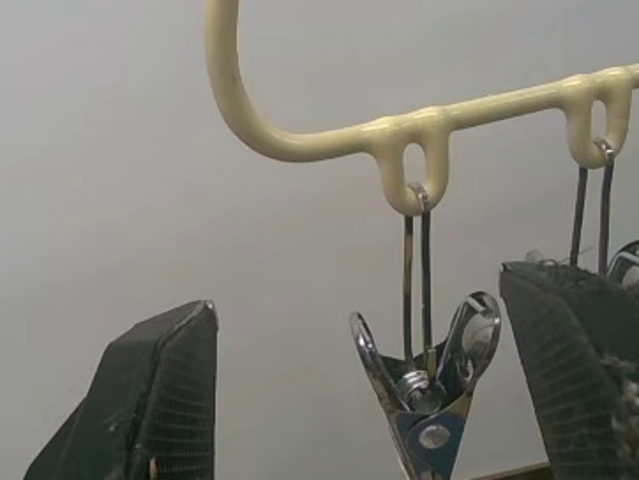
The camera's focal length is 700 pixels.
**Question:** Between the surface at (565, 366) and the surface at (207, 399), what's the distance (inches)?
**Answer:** That's roughly 1.9 inches.

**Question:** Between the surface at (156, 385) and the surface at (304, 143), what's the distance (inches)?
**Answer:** That's roughly 1.4 inches.

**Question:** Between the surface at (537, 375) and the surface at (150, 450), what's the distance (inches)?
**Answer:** That's roughly 2.2 inches.

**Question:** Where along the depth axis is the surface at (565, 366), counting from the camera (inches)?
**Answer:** Roughly 3.2 inches from the viewpoint.

